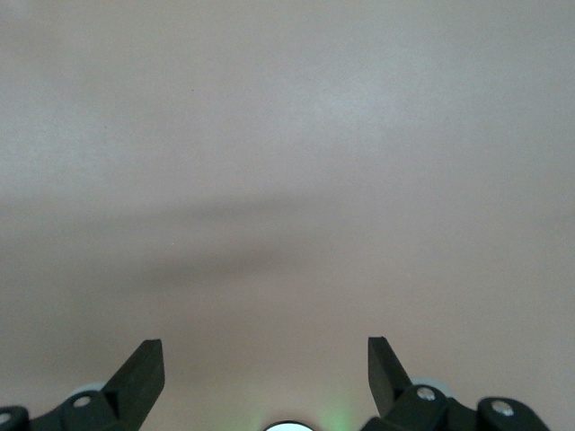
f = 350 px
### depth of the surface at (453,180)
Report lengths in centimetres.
approximately 59.4 cm

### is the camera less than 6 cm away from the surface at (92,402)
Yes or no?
no

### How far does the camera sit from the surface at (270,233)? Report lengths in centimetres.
approximately 62.6 cm

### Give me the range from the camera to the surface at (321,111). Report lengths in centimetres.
approximately 58.3 cm

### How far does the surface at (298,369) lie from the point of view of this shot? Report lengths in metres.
approximately 0.677 m

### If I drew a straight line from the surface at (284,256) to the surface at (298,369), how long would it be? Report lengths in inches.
approximately 9.2 in

